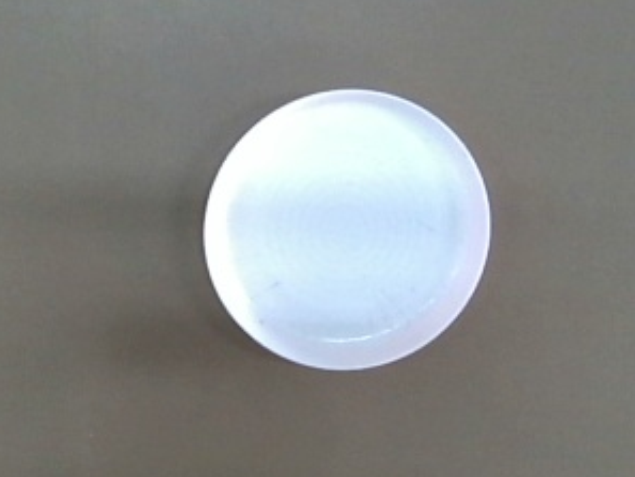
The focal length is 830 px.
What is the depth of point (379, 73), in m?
0.53
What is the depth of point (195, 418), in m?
0.58
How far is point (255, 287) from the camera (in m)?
0.55
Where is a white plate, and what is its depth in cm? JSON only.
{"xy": [347, 206], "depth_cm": 54.5}
